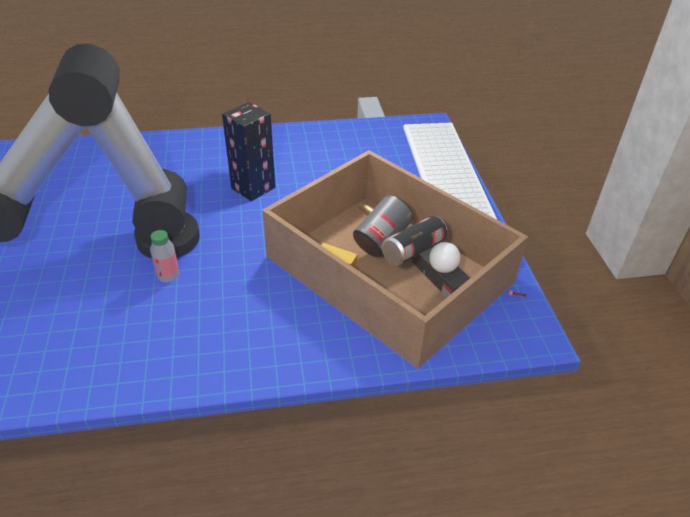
Question: Quick one: depth of pixel column 445, row 303, in centimetres? A rough figure will do.
Answer: 102

Question: Quick one: depth of the bottle at column 164, row 257, in centimetres? A rough figure will do.
Answer: 117

Question: Quick one: depth of the keyboard at column 446, row 163, in centimetres? A rough figure will do.
Answer: 151

Question: Quick one: depth of pixel column 49, row 70, in centimetres? A rough figure will do.
Answer: 383

Question: Quick one: depth of the can at column 414, row 240, in centimetres? A rough figure will do.
Answer: 112

Question: Quick one: depth of the box at column 249, row 150, in centimetres? A rough figure will do.
Answer: 132

Question: distance from the keyboard at column 446, row 163 to the can at column 414, row 240, in centimetres? A rough figure will do.
Answer: 45

Question: Is the separation between pixel column 140, row 515 and the camera under 400cm?
Answer: yes

